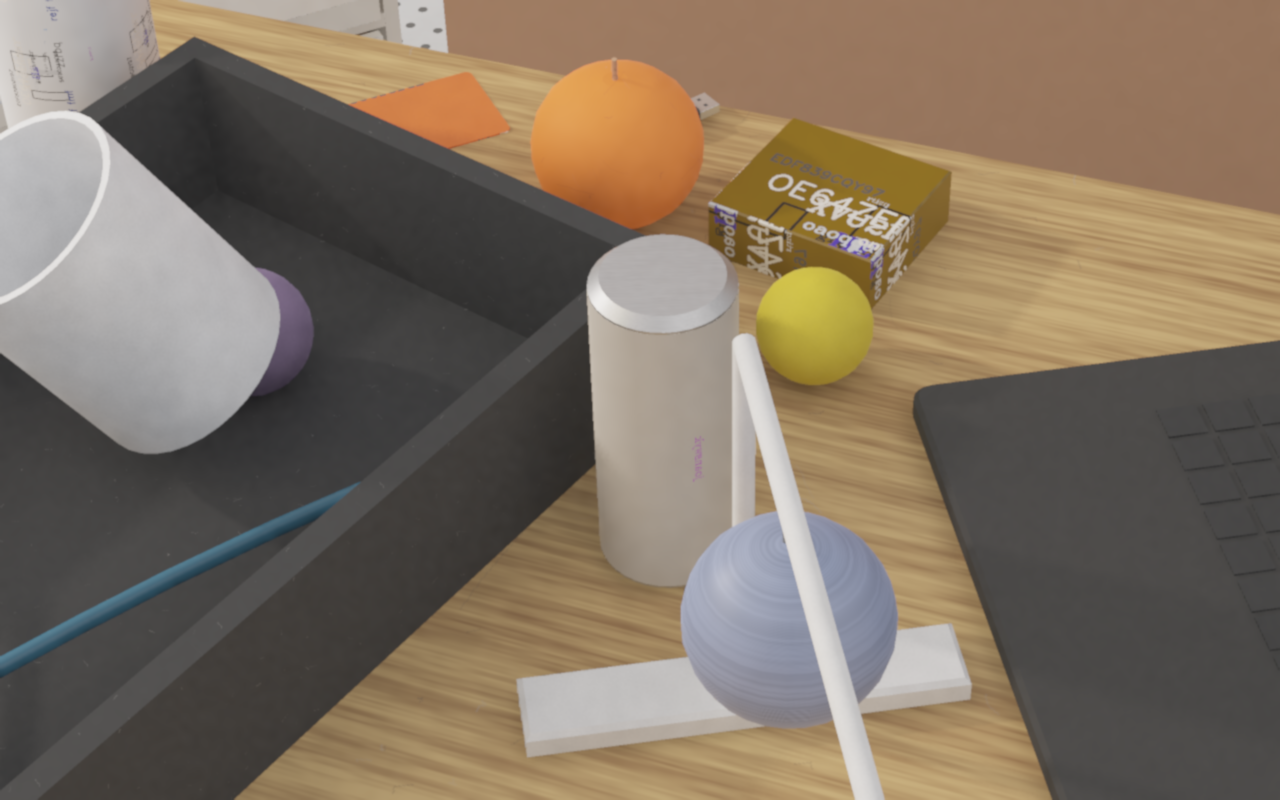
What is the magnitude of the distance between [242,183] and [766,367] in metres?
0.258

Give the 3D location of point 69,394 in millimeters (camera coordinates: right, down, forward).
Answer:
(-213, -2, 925)

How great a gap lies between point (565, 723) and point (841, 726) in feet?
0.751

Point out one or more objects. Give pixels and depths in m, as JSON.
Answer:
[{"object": "box", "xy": [830, 208], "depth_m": 1.058}]

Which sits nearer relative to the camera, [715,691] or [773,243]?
[715,691]

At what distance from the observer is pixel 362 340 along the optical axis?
3.415 ft

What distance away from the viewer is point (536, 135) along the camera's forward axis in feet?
3.514

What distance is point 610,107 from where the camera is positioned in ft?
3.448

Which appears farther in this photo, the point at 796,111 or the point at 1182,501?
the point at 796,111

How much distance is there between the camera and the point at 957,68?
5.059ft

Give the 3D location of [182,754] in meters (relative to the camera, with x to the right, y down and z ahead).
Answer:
(-0.153, 0.119, 0.827)

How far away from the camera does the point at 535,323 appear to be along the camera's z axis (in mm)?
1030

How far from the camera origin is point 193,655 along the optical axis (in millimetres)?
814

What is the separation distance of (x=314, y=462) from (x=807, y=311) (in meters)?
0.206

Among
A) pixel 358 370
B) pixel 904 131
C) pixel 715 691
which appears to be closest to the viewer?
pixel 715 691

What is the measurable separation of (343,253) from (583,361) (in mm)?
184

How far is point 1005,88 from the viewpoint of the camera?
60.58 inches

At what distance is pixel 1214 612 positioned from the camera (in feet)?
2.957
